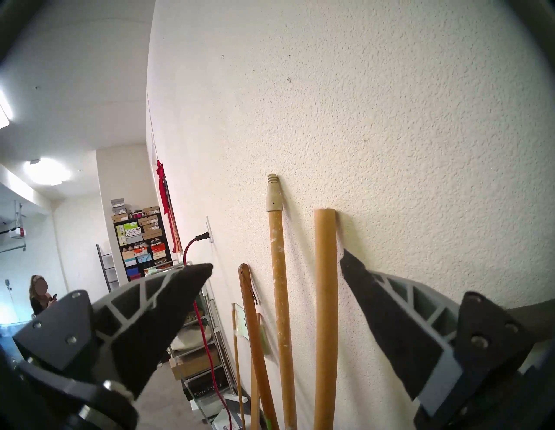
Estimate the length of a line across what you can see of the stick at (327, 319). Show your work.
True size ≈ 2.9 cm
Endpoints: (316, 319), (337, 319)
Apparent size = 337 − 316 = 21 px
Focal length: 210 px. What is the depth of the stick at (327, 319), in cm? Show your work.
Depth = focal length × true size / apparent size = 210 × 2.9 / 21 = 29.0 cm
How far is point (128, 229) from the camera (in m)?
3.144
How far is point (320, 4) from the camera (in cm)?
23.6
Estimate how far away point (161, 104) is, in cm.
146.5
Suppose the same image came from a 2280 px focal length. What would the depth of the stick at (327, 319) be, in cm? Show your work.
Depth = focal length × true size / apparent size = 2280 × 2.9 / 21 = 314.9 cm
